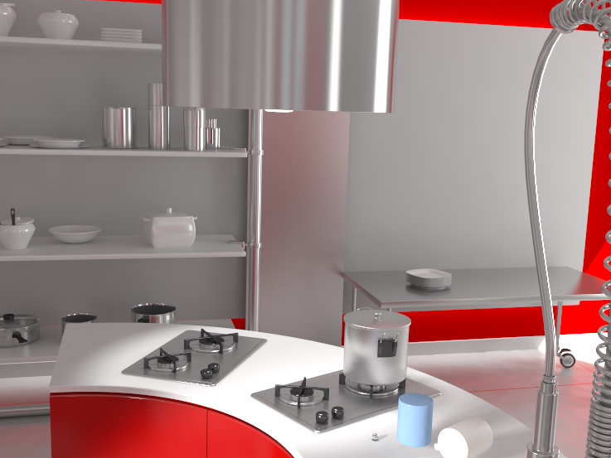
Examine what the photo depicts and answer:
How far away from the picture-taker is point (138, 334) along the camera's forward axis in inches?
99.0

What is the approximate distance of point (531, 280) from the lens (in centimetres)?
441

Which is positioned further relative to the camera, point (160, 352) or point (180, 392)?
point (160, 352)

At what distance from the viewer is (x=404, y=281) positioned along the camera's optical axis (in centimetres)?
429

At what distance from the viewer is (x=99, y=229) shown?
397 cm

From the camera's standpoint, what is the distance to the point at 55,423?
6.73ft

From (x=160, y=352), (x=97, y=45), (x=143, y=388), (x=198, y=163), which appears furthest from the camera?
(x=198, y=163)

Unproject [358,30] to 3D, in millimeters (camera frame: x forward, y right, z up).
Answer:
(1793, 129, 484)

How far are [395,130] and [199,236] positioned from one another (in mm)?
1346

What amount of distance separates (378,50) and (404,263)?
9.48 ft

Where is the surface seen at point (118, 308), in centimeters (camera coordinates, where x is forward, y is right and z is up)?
(426, -108, -46)

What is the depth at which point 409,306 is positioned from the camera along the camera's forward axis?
12.6 ft

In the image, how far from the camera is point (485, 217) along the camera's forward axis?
4.71m

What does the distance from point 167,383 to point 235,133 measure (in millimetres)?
2397

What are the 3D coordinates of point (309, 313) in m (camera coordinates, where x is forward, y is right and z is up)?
(4.46, 0.03, -0.51)

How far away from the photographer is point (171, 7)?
186cm

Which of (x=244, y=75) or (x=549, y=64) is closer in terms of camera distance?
(x=244, y=75)

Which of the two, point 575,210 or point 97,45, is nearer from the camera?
point 97,45

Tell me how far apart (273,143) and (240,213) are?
0.46 m

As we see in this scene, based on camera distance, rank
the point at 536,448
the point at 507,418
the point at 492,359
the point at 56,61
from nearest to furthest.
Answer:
the point at 536,448 → the point at 507,418 → the point at 56,61 → the point at 492,359

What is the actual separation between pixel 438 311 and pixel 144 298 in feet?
6.64

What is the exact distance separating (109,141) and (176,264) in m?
0.92

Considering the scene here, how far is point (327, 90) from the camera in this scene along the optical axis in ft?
5.82
